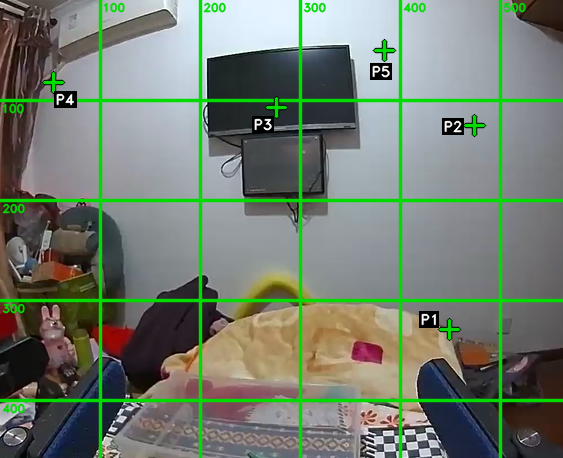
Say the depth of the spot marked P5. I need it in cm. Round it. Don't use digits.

one hundred fifty-nine centimetres

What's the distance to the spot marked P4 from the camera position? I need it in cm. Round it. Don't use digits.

one hundred eighty-nine centimetres

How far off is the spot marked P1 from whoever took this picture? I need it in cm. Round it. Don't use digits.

one hundred sixty-six centimetres

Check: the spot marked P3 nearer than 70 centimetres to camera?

no

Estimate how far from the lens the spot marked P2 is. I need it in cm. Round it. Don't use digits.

one hundred fifty-five centimetres

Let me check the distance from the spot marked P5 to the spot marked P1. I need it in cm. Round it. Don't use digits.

one hundred fifty centimetres

